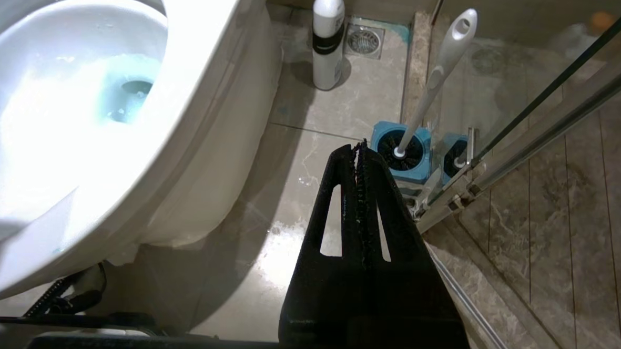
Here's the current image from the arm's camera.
**Question:** Out of the floor drain at column 364, row 41 and point column 59, row 233, which is closer in?
a. point column 59, row 233
b. the floor drain at column 364, row 41
**Answer:** a

**Question:** Give me the direct distance from the floor drain at column 364, row 41 to point column 83, row 199.
a. 70.2 inches
b. 30.0 inches
c. 107.4 inches
d. 45.9 inches
**Answer:** b

**Question:** I'd like the distance from the camera to the bowl at column 204, row 62.
a. 8.1 inches
b. 2.6 inches
c. 14.1 inches
d. 4.6 inches
**Answer:** c

